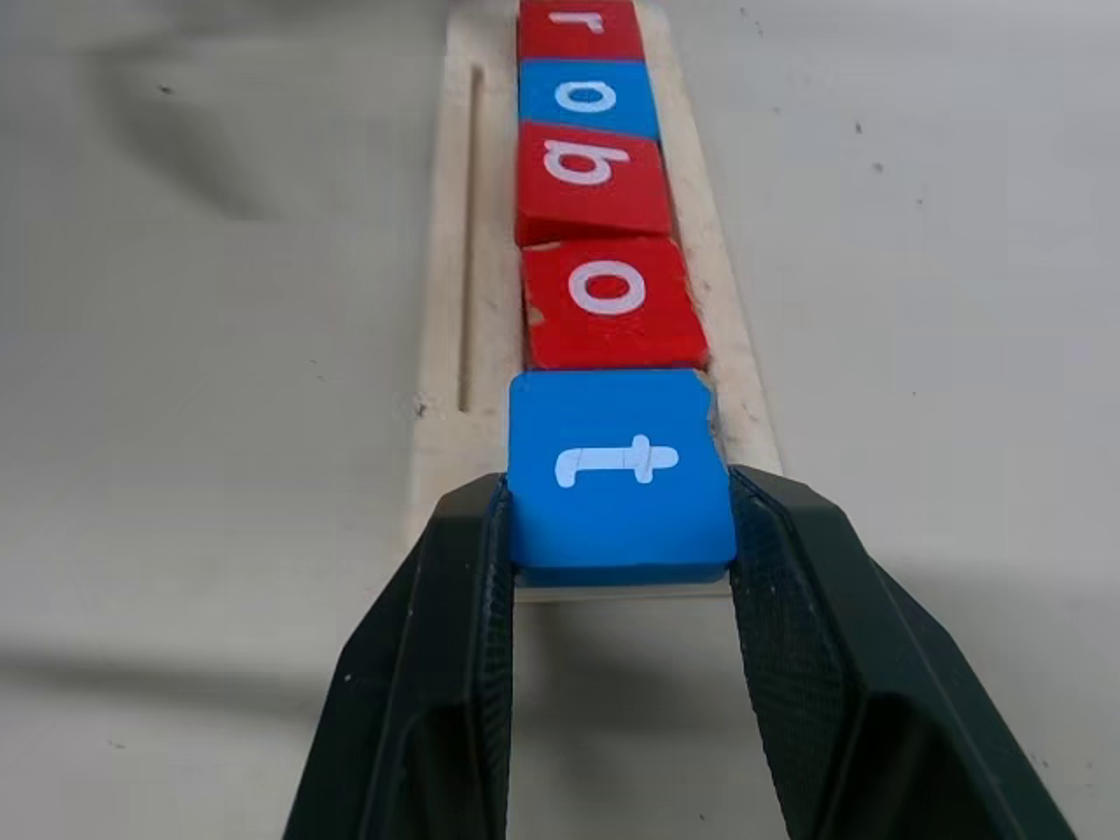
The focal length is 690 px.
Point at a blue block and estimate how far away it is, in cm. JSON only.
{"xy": [616, 468], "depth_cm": 9.4}
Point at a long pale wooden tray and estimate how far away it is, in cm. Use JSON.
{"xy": [473, 354], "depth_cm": 12.8}
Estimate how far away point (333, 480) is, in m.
0.116
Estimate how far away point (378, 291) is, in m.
0.139
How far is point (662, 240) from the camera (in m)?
0.131
